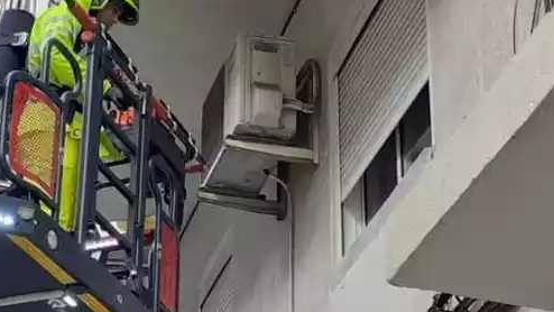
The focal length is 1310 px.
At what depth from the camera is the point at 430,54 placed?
222 inches

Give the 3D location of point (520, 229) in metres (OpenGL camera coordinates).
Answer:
(0.65, -0.20, -3.58)

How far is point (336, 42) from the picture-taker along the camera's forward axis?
7.09 meters

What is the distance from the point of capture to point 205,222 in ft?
32.0

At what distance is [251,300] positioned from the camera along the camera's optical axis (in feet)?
26.9

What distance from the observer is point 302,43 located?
298 inches

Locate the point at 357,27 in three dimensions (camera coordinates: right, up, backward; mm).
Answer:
(413, 663, -6781)

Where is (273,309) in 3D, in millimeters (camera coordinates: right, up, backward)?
(-25, -884, -7646)

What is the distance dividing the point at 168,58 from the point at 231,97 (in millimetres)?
1309

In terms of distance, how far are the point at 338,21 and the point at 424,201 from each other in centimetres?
355

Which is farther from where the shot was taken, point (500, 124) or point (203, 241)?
point (203, 241)

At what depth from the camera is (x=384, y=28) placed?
21.3 ft

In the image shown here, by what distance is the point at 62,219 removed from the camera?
5.94m

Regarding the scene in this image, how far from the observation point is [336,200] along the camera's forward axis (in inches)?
267

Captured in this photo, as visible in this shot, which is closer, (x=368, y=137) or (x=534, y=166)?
(x=534, y=166)

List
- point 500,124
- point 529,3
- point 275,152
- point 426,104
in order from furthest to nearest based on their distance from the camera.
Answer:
1. point 275,152
2. point 426,104
3. point 529,3
4. point 500,124

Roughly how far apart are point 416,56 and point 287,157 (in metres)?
1.36

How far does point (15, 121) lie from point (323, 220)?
82.6 inches

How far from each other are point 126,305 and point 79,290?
0.36 meters

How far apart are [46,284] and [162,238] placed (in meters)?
1.30

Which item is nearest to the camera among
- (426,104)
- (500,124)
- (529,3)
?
(500,124)

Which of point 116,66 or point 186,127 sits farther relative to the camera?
point 186,127

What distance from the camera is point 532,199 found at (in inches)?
136
